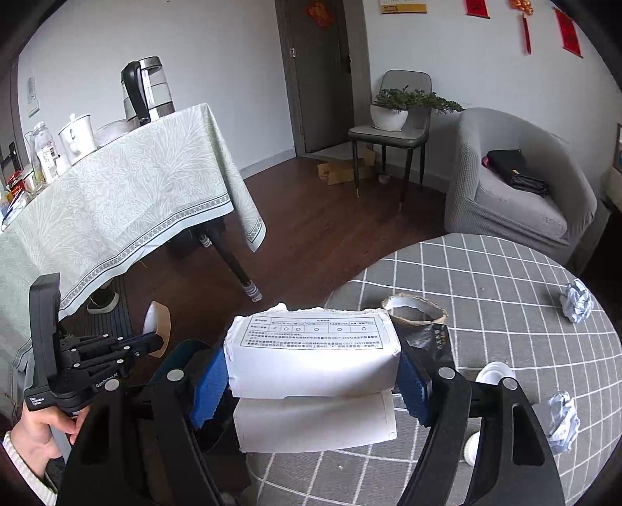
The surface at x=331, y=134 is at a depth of 237.8 centimetres.
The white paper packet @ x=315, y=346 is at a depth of 9.3 centimetres.
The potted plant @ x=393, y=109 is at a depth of 103.8 centimetres.
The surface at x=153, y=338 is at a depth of 21.0 centimetres.
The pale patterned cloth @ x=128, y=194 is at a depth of 39.4 centimetres.
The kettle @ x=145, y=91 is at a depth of 38.3 centimetres.
